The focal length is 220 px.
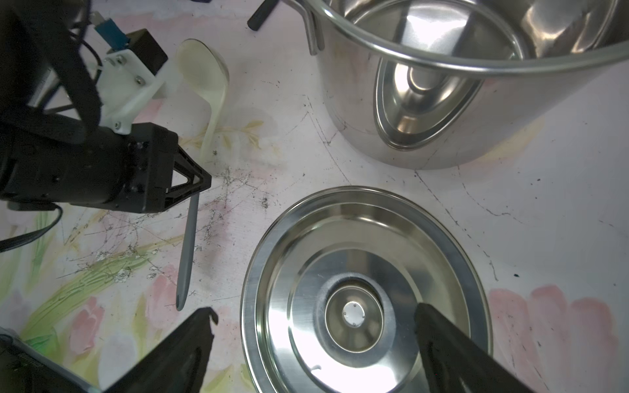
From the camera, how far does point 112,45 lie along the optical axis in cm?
18.2

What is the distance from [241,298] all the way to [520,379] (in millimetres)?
292

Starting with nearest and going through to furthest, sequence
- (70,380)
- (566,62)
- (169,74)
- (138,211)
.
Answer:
(566,62) < (138,211) < (169,74) < (70,380)

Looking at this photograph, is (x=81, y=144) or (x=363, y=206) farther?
(x=363, y=206)

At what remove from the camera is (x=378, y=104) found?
0.545ft

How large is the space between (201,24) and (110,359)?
0.494 m

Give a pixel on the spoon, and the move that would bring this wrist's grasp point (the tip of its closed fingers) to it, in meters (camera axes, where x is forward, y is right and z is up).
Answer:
(186, 238), offset (0.181, -0.157, -0.004)

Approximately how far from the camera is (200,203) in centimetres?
31.1

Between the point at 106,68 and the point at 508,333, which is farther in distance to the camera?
the point at 508,333

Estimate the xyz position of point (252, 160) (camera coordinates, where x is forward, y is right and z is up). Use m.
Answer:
(0.310, -0.084, 0.041)

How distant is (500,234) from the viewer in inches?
9.20

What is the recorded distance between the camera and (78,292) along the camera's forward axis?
1.039ft

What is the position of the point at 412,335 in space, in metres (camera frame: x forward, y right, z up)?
(0.218, 0.100, -0.133)

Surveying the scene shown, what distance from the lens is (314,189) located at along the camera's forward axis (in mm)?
284

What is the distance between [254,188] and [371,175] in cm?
15.6

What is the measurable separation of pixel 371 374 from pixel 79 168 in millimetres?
289

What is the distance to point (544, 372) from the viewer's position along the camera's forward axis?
20.3 centimetres

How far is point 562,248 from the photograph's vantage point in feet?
0.724
